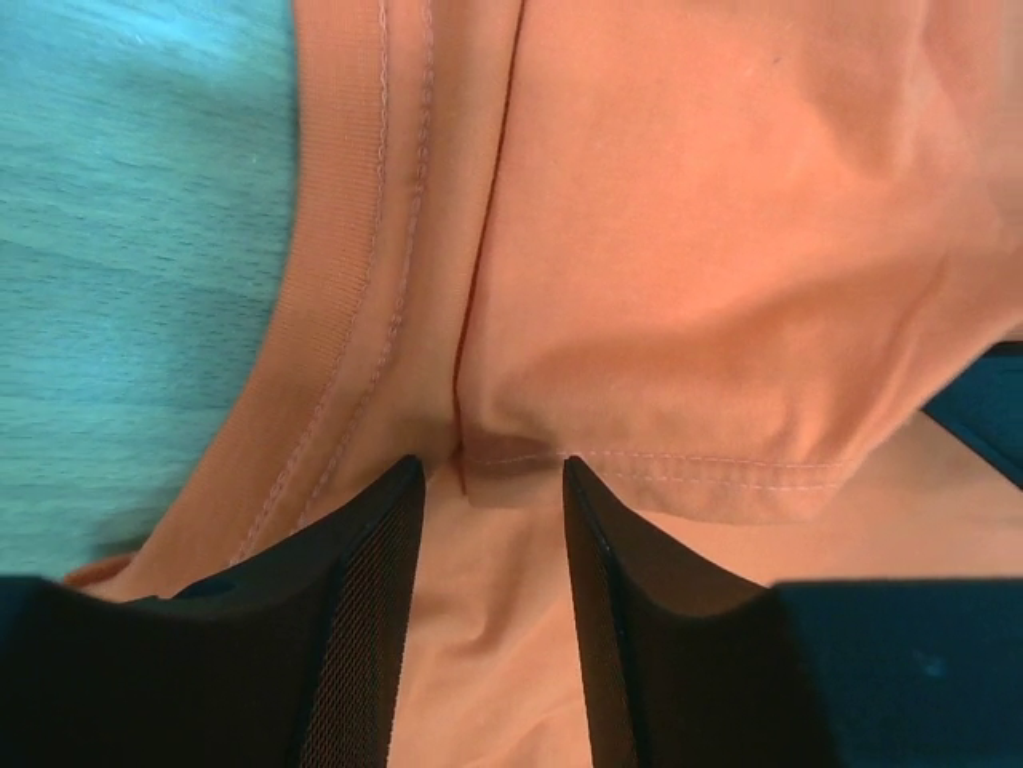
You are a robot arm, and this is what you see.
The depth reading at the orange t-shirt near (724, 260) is 16.0 cm.
